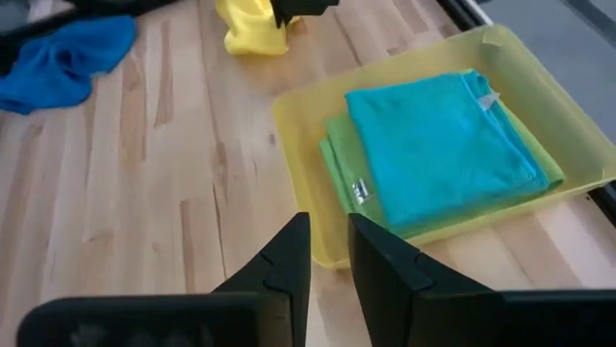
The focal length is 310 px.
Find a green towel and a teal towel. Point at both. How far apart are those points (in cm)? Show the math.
Green towel: pixel (341, 147), depth ≈ 35.4 cm
Teal towel: pixel (452, 163), depth ≈ 29.7 cm
Offset in the image plane ≈ 10.2 cm
Depth offset = 35.4 - 29.7 = 5.7 cm
Distance = √(offset in the image plane² + depth offset²) = √(10.2² + 5.7²) = 11.7 cm
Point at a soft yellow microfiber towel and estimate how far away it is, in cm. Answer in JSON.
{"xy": [253, 37], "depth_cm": 43.8}
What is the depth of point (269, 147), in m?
0.388
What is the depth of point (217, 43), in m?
0.500
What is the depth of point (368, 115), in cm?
34.1
